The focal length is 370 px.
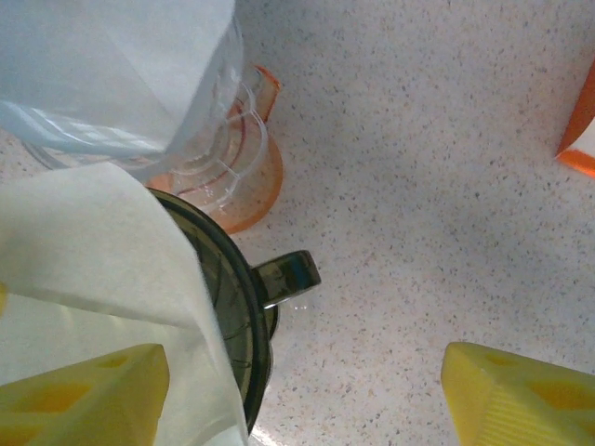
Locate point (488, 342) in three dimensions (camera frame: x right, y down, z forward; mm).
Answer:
(146, 89, 277)

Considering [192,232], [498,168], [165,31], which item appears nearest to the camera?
[192,232]

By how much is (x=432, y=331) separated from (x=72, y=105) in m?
0.277

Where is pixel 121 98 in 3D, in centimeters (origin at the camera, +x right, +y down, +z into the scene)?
(-9.4, -6.8, 19.1)

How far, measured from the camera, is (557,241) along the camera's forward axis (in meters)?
0.287

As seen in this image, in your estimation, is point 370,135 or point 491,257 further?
point 370,135

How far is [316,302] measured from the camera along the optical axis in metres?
0.291

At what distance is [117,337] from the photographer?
4.78 inches

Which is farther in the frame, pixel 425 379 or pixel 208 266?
pixel 425 379

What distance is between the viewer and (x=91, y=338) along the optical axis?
0.122 meters

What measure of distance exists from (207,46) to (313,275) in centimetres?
9.3

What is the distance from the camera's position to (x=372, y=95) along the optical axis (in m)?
0.320

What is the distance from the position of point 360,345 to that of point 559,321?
6.04 inches

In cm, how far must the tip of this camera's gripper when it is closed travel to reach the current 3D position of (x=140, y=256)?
5.9

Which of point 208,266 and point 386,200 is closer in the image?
point 208,266

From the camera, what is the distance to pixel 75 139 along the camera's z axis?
15.5 centimetres

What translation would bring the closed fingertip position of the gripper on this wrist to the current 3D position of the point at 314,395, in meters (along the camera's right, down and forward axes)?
(0.011, 0.095, 0.186)

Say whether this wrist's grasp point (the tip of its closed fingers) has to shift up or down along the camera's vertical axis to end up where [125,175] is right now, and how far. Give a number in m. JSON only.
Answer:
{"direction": "up", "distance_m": 0.050}

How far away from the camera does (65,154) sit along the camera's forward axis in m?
0.147

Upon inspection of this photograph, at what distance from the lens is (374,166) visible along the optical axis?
1.011 ft

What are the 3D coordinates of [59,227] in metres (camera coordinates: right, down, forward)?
(-0.074, 0.000, 0.111)

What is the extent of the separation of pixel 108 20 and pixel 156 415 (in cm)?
17.1

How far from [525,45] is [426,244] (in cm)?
20.1

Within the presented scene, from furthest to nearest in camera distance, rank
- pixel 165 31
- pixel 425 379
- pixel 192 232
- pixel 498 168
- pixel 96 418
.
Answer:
1. pixel 498 168
2. pixel 425 379
3. pixel 165 31
4. pixel 192 232
5. pixel 96 418

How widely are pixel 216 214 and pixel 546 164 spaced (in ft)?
0.906

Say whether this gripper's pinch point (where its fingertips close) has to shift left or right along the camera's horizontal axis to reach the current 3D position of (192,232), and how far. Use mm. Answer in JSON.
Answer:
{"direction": "left", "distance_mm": 35}

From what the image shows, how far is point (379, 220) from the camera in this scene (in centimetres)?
30.0
